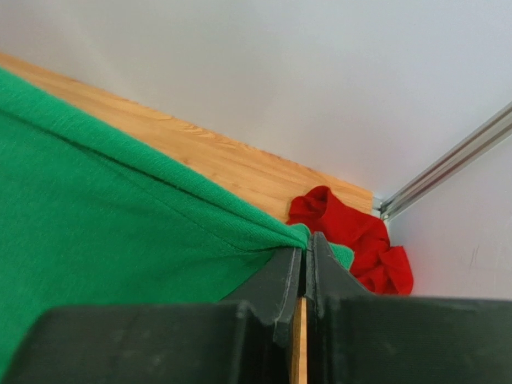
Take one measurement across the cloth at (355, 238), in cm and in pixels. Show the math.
Physical size ≈ 26.3 cm
Opposite edges: (303, 196), (412, 285)
Apparent size = sqrt((412 - 303)^2 + (285 - 196)^2) = 141 px
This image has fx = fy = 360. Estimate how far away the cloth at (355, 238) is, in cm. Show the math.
Distance = focal length * physical size / apparent size = 360 * 26.3 / 141 = 67.1 cm
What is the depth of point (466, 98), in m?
0.545
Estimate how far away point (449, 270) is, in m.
0.588
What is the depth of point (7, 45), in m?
0.604
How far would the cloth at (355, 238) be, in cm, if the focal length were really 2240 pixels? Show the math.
Distance = focal length * physical size / apparent size = 2240 * 26.3 / 141 = 417.8 cm
